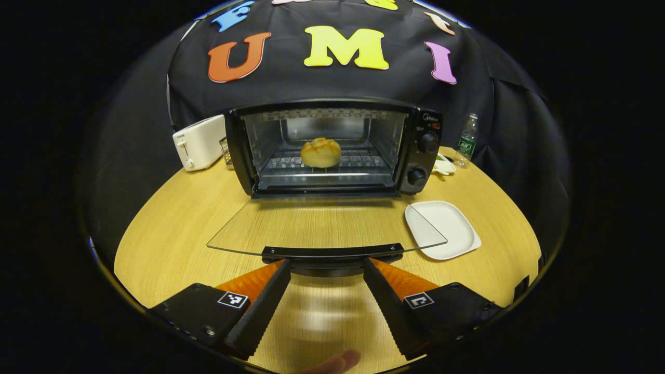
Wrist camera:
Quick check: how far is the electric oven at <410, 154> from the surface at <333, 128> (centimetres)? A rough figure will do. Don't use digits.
twenty-three centimetres
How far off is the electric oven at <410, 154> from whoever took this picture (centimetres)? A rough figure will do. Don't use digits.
twenty-two centimetres
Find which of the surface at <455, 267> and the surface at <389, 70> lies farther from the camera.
the surface at <389, 70>
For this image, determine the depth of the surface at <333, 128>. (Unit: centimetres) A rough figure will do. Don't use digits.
thirty-nine centimetres
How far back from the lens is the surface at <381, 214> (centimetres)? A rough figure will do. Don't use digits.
twenty-six centimetres
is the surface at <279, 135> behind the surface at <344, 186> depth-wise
yes
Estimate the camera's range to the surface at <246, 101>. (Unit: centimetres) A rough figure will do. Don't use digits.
forty-eight centimetres
